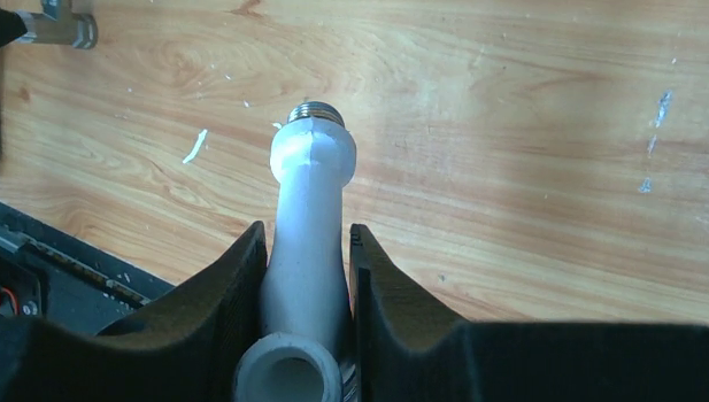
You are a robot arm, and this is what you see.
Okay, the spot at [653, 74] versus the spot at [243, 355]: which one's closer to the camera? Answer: the spot at [243, 355]
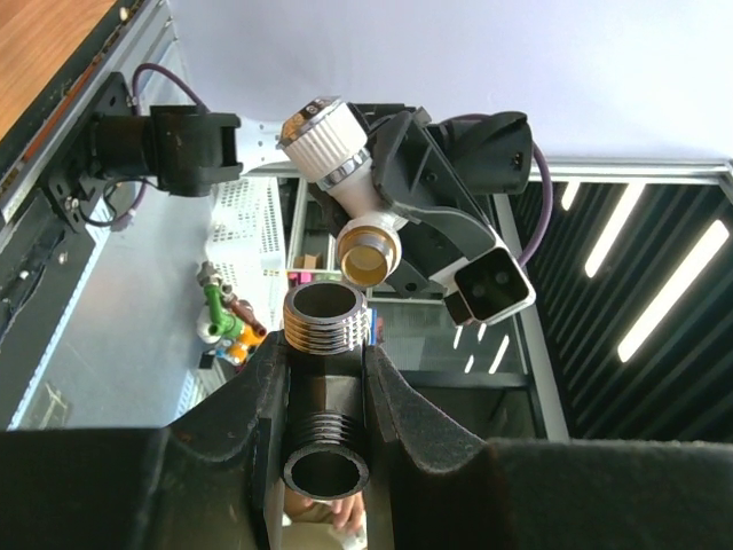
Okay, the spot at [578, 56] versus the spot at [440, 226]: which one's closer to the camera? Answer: the spot at [440, 226]
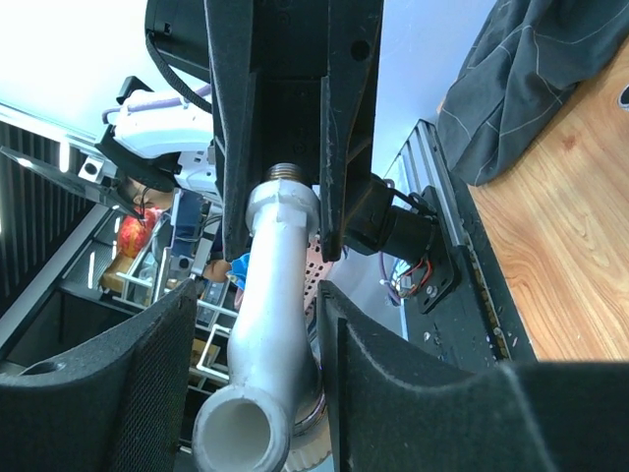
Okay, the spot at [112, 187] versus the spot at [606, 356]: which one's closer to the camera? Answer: the spot at [606, 356]
